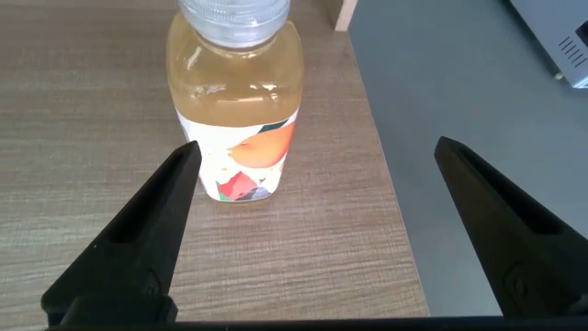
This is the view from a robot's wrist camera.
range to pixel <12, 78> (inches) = 11
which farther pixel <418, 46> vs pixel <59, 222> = pixel <418, 46>
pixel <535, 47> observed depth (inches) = 64
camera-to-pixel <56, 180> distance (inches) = 9
